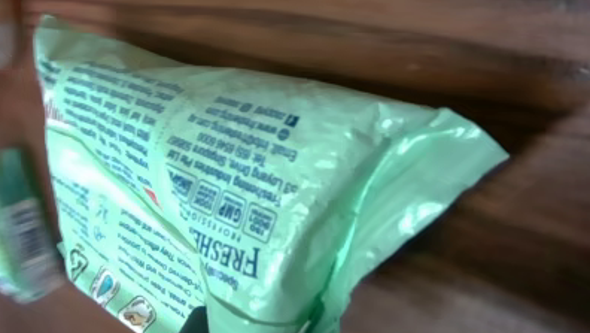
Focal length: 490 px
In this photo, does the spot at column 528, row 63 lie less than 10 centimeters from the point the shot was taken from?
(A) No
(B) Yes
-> B
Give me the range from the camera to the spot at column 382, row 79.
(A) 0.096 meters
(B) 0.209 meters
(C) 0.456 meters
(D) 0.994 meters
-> A
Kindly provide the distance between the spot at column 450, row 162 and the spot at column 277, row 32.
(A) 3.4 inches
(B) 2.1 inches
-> B
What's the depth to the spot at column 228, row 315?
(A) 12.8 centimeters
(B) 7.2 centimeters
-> B
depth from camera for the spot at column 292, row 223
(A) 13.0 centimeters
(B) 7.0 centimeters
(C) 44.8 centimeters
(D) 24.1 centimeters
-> B
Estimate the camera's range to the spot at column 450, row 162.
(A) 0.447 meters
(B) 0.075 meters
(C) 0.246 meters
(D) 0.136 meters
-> B
